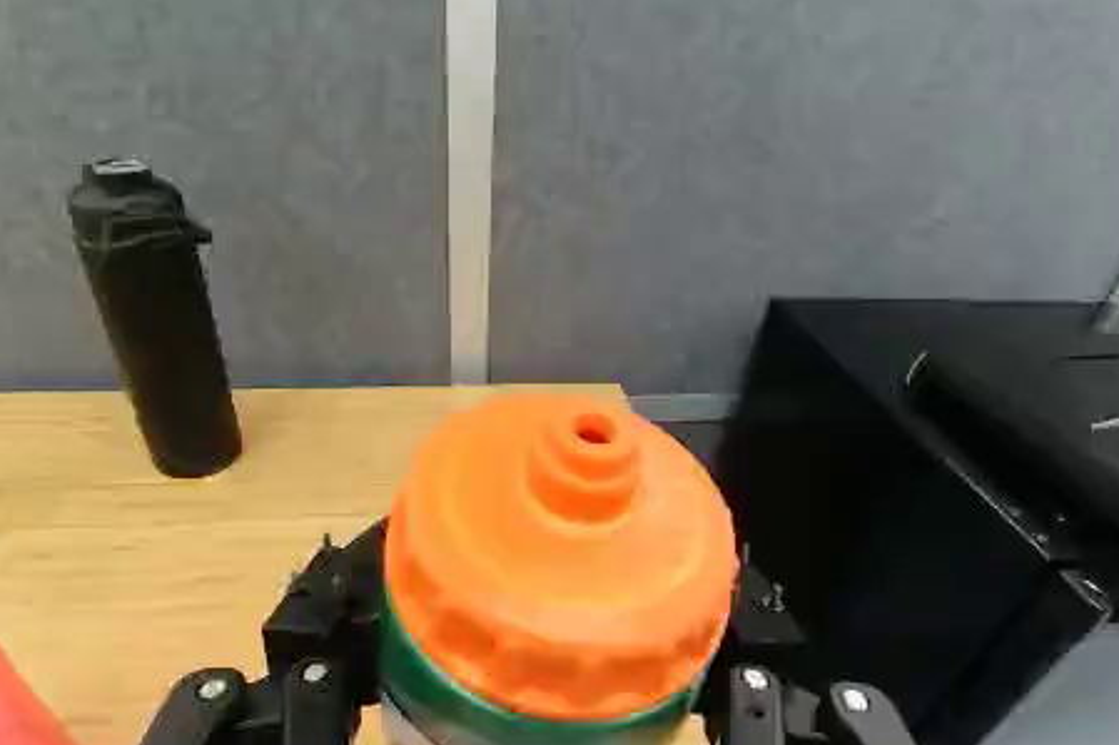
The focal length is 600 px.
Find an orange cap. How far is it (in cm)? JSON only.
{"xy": [557, 549], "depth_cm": 9.4}
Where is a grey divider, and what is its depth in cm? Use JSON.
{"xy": [778, 88], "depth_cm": 55.9}
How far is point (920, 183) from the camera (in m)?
0.636
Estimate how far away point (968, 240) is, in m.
0.687
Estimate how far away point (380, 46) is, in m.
0.487
